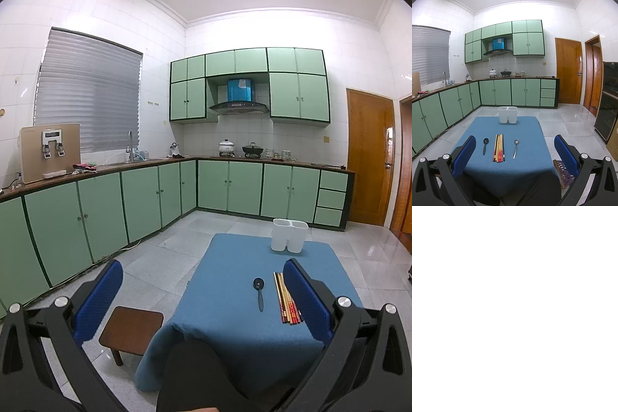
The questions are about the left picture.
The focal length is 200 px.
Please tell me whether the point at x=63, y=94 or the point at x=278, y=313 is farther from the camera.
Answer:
The point at x=63, y=94.
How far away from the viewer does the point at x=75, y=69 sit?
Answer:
Around 1.26m.
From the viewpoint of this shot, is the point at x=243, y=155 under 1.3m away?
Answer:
Nope.
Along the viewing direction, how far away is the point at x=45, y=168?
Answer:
Around 1.06m.
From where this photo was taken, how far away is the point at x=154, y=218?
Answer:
Around 2.02m.
